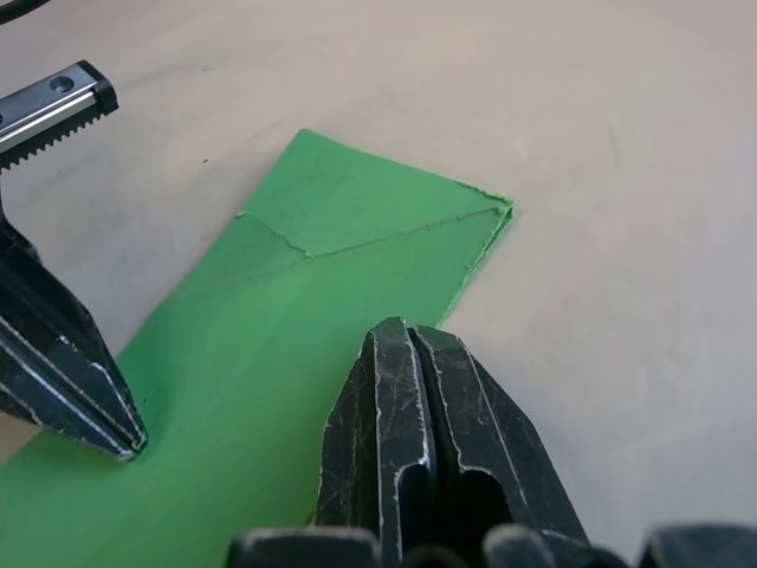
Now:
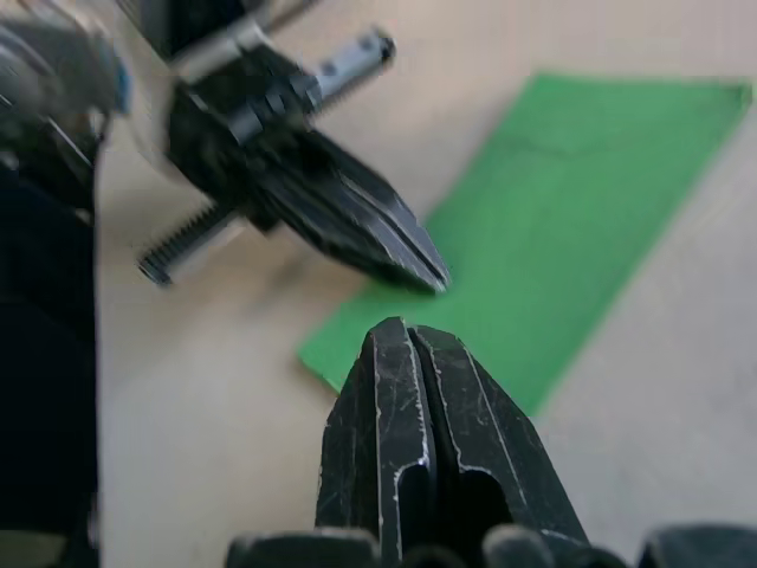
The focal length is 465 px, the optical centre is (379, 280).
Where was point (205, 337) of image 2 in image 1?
out of view
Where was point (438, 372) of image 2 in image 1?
on the gripper
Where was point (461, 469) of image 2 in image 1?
on the gripper
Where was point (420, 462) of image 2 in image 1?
on the gripper
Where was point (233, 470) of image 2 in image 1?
out of view
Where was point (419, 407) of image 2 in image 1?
on the gripper
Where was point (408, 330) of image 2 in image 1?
on the gripper
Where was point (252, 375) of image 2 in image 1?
out of view
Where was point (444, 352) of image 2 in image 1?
on the gripper
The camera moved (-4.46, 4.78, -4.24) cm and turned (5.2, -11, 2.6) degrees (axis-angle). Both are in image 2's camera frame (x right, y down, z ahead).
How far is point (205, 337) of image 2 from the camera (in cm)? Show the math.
In image 1: out of view, so can't triangulate
Estimated depth ≈ 18.1 cm
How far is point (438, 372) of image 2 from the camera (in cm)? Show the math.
In image 1: it moves with the camera, so can't triangulate
Estimated depth ≈ 7.1 cm
